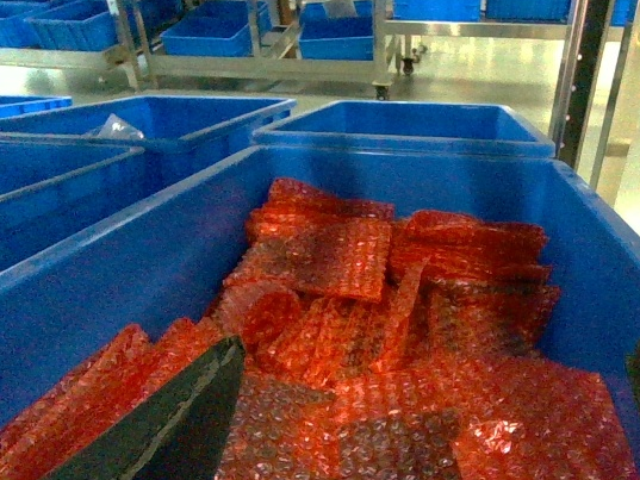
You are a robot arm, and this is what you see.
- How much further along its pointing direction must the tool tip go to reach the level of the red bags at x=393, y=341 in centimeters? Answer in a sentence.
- I'd say 17.1 cm.
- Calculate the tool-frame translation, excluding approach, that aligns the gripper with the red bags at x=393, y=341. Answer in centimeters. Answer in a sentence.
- To line the gripper up with the red bags at x=393, y=341 in its own frame, it should move 0.8 cm to the left and 15.1 cm down.
